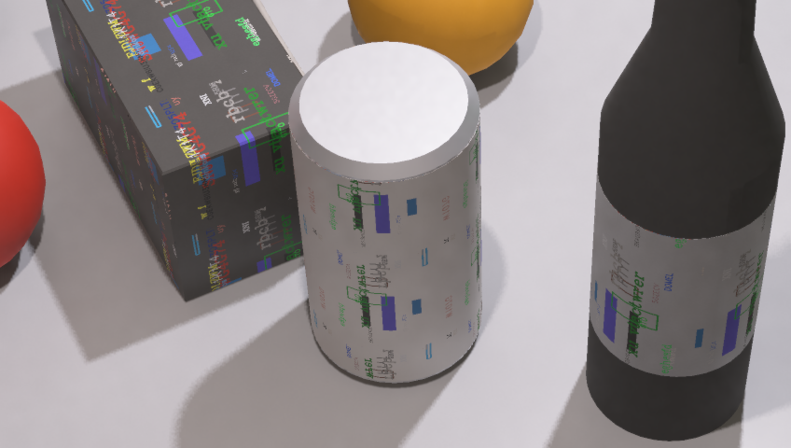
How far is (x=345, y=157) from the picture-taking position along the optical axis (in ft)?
2.213

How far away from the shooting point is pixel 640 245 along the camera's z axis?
26.19 inches

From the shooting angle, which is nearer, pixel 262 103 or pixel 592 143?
pixel 262 103

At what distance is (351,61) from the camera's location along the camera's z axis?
0.704 meters

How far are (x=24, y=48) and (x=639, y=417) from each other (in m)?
0.331

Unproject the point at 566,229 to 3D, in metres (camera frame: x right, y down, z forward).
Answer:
(0.069, 0.002, 0.810)

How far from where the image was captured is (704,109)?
62.3 centimetres

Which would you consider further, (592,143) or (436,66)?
(592,143)

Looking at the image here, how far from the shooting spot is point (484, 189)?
2.710ft

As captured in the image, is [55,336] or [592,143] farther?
[592,143]

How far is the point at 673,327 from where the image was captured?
690 mm

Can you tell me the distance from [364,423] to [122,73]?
162 mm

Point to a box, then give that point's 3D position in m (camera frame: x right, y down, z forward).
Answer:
(190,127), at (-0.076, -0.036, 0.751)

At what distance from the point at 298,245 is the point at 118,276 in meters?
0.073

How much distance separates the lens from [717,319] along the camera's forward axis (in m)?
0.690

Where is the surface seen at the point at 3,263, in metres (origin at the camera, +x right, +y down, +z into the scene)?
(-0.153, 0.015, 0.788)

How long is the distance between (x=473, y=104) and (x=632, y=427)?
0.459 ft

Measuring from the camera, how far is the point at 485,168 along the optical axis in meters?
0.833
